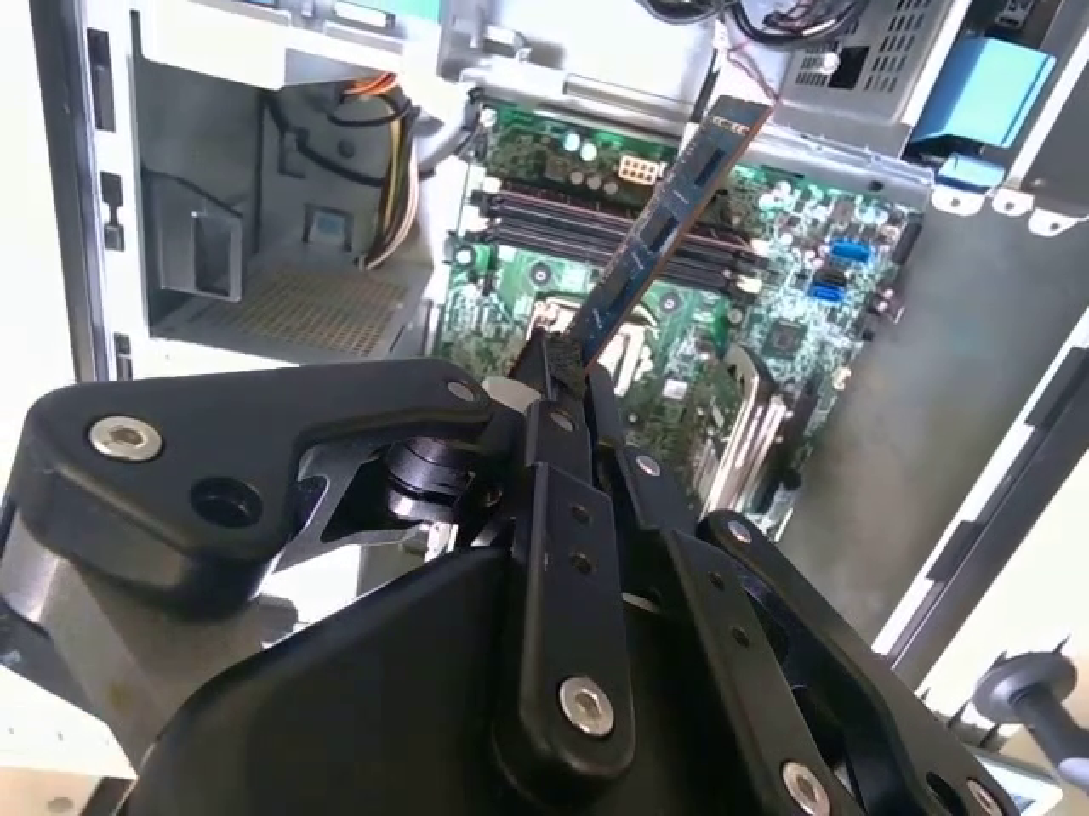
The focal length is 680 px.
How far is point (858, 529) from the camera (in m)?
0.370
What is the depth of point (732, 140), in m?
0.138
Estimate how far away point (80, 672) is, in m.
0.065
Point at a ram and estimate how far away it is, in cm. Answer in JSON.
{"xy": [667, 211], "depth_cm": 14.7}
